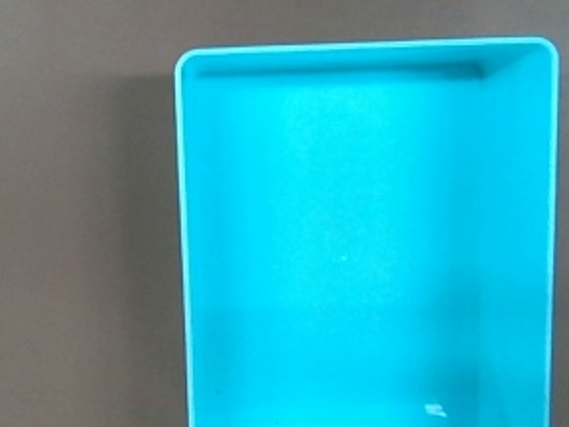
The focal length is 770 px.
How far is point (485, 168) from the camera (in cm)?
56.7
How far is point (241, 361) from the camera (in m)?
0.602
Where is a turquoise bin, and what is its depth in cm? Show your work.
Location: (367, 183)
Opposite edges: (186, 287), (550, 274)
Span in the image = √((550 - 186)² + (287 - 274)²) = 364 px
Real span ≈ 25.8 cm
Depth = focal length × real span / span in the image = 770 × 25.8 / 364 = 54.6 cm
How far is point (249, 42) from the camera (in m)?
0.569
